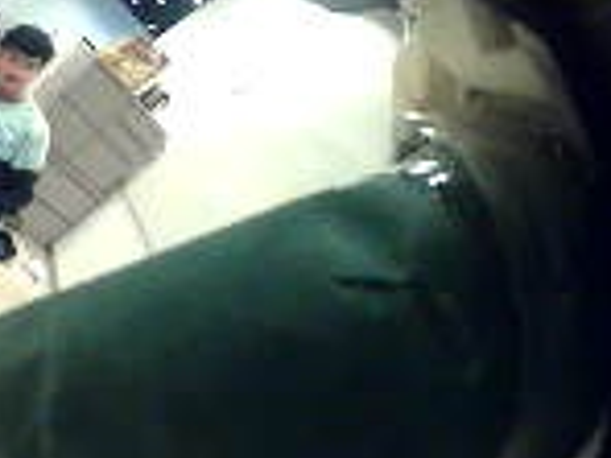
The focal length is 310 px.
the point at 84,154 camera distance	1.8 m
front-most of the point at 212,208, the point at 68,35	The point at 212,208
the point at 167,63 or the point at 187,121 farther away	The point at 187,121
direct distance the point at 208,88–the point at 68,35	2.8 m
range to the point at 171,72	2.5 m
